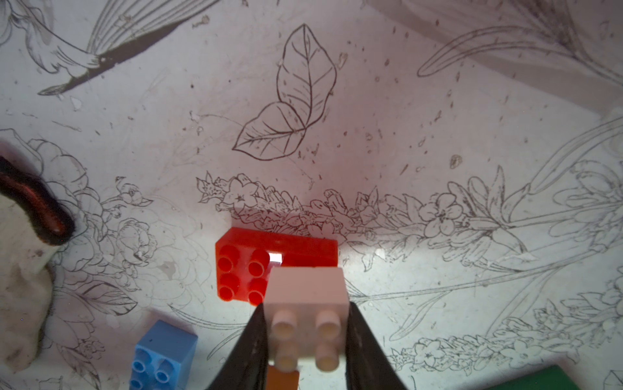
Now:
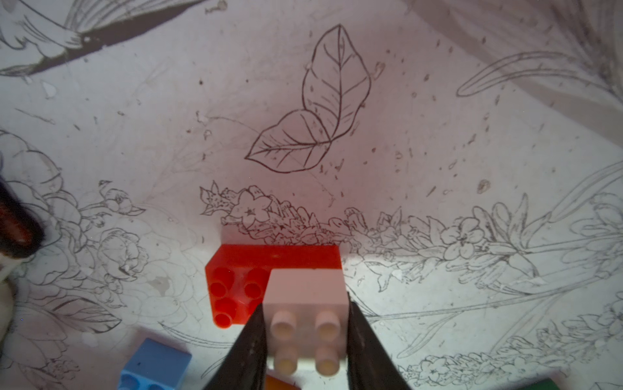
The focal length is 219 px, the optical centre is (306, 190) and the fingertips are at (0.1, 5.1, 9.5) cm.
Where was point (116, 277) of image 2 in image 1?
[132, 263]
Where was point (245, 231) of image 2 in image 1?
[237, 216]
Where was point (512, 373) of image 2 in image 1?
[513, 358]
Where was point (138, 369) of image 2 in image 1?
[150, 344]
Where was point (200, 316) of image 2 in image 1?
[203, 298]
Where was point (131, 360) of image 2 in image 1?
[144, 337]
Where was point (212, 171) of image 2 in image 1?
[205, 163]
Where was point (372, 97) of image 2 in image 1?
[338, 84]
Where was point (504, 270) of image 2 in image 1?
[489, 246]
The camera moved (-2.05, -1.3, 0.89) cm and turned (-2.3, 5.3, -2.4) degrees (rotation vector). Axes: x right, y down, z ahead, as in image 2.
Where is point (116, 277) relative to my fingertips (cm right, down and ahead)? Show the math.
Same point in image 1: (132, 263)
Lens distortion: small
With the camera's turn undone = (132, 263) rotated by (2.3, -5.3, 2.4) degrees = (96, 251)
Parallax in y = 251 - 277 = -26 px
Pixels from centre = 251 - 190 = 61 px
Depth = (focal length · move down - pixels from centre · move ahead) / parallax = (219 · (-1.3) - 61 · 0.89) / (-26) = (-284.7 - 54.29) / (-26) = -338.99 / (-26) = 13.0 cm
Right of the camera ≈ -11.2 cm
Down from the camera ≈ 4.8 cm
From the fingertips = (right, down, depth) - fingertips = (-11.2, 4.8, 13.0) - (0.1, 5.1, 9.5) = (-11.3, -0.3, 3.5) cm
If I closed now, would that point be between the fingertips? no
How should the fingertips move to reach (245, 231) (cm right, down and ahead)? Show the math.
Same point in image 1: (237, 216)
Lens distortion: small
With the camera's turn undone = (237, 216) rotated by (2.3, -5.3, 2.4) degrees = (213, 204)
Parallax in x = 213 - 245 = -32 px
Pixels from centre = 213 - 306 = -93 px
Depth = (focal length · move right - pixels from centre · move ahead) / parallax = (219 · (-2.05) - (-93) · 0.89) / (-32) = (-448.95 - (-82.77)) / (-32) = -366.18 / (-32) = 11.4 cm
Right of the camera ≈ -3.1 cm
Down from the camera ≈ 2.0 cm
From the fingertips = (right, down, depth) - fingertips = (-3.1, 2.0, 11.4) - (0.1, 5.1, 9.5) = (-3.2, -3.1, 1.9) cm
If I closed now, would that point be between the fingertips? no
